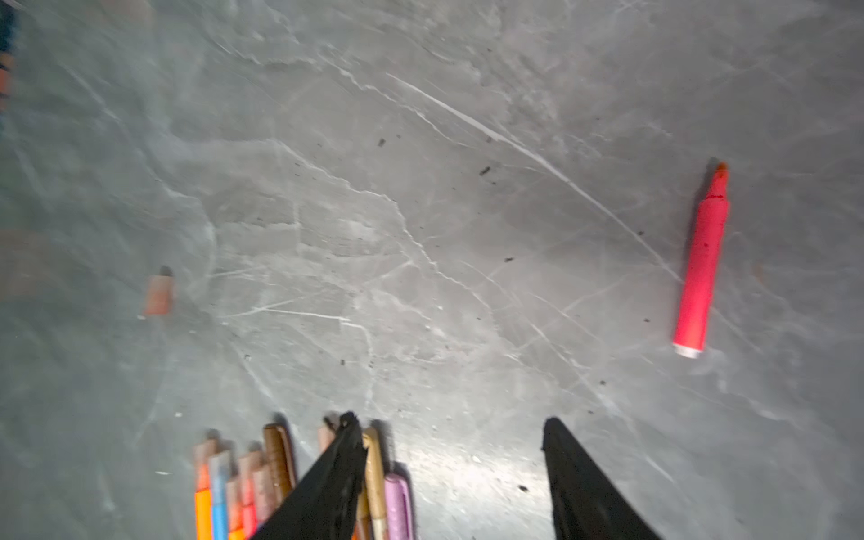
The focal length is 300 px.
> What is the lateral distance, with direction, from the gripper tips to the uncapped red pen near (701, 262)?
16.3 cm right
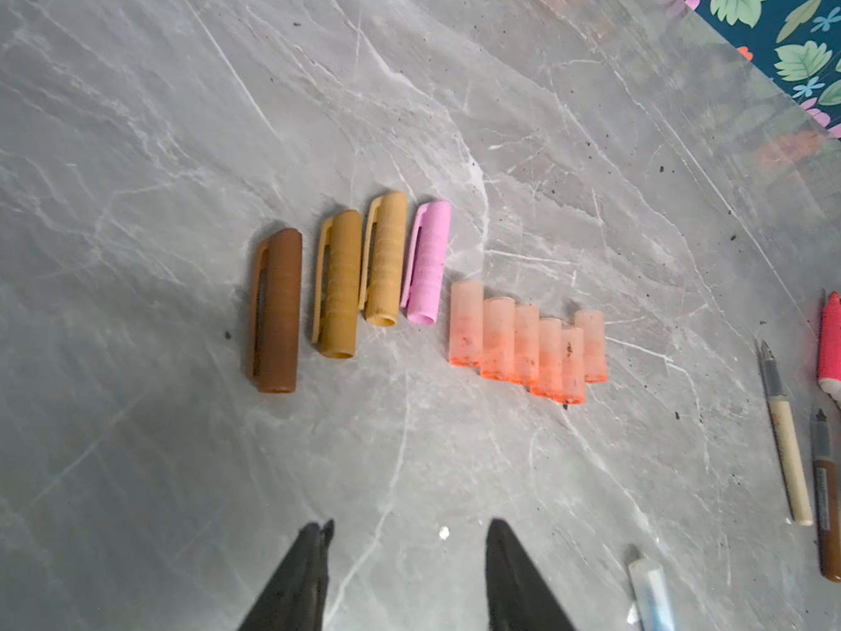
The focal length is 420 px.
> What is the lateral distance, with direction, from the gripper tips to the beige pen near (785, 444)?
27.2 cm right
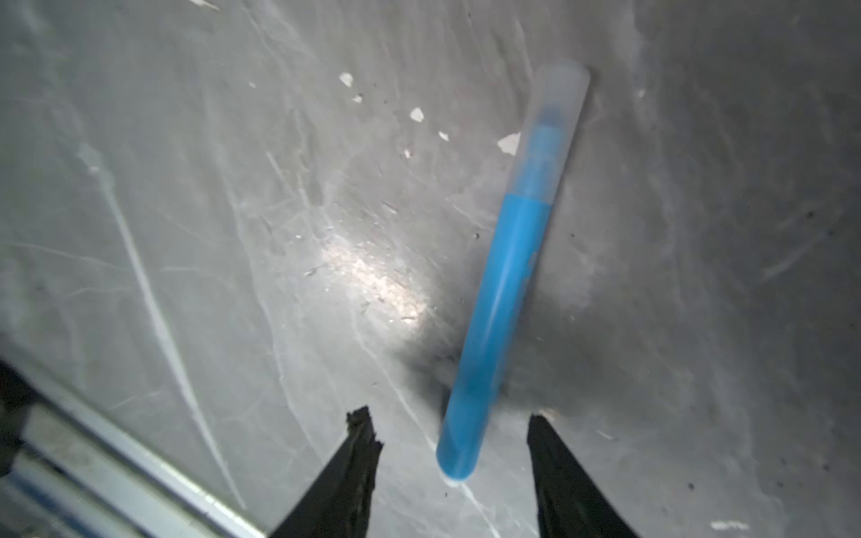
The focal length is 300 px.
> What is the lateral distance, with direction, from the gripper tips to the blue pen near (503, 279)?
1.7 cm right
